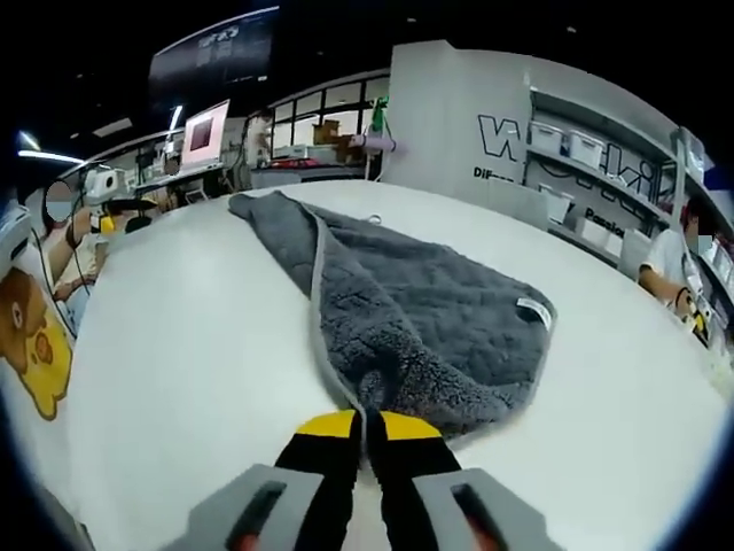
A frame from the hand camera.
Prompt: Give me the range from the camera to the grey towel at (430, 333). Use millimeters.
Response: 185

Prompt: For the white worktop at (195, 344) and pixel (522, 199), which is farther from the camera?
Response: pixel (522, 199)

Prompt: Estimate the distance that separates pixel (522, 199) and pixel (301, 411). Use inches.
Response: 60.9

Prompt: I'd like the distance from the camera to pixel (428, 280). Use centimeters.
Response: 25.6

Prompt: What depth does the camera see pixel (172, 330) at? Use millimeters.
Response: 165

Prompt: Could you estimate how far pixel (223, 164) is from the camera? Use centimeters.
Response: 62.3

